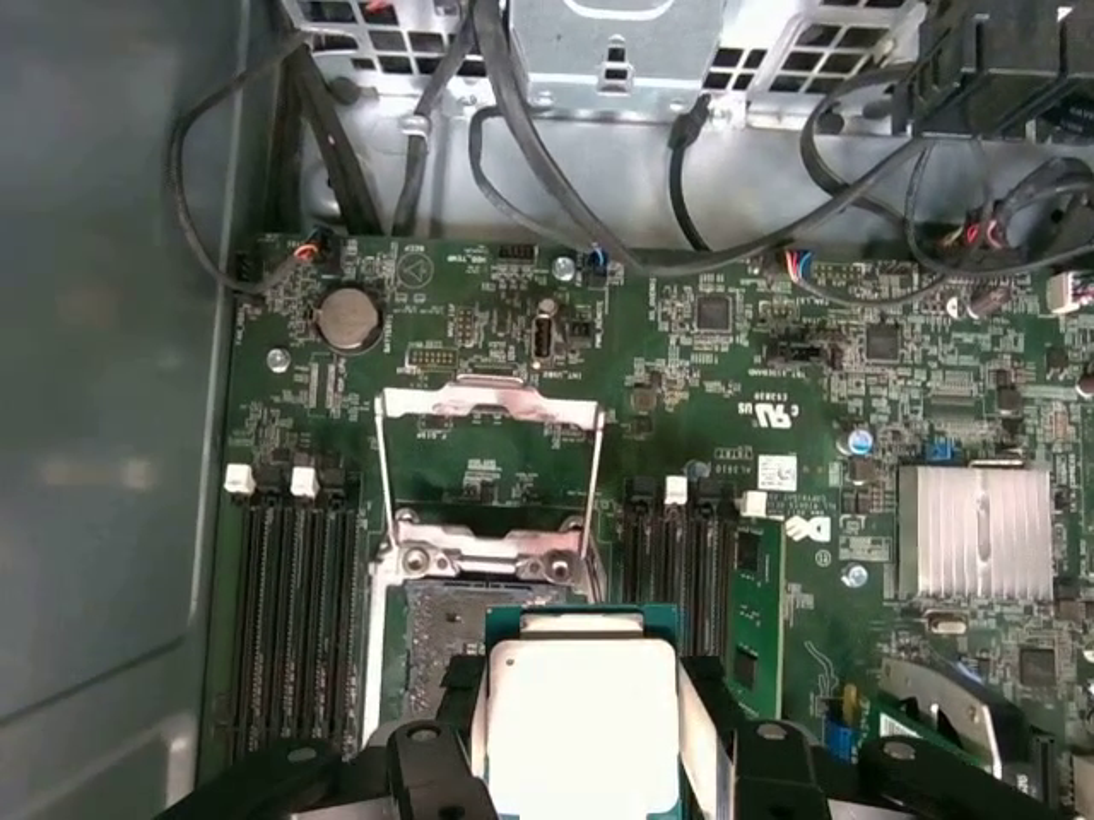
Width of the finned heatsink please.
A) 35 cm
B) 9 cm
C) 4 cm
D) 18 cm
C)
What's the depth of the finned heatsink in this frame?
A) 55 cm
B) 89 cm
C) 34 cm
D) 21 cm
D)
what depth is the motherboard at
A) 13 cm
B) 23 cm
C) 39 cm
B)
